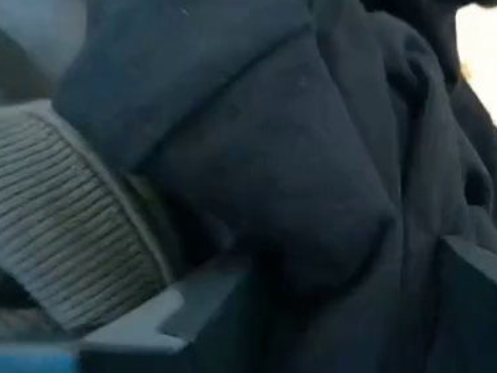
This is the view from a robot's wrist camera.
distance from fingertips to the black garment near <261, 89>, in inches?
around 2.0 inches
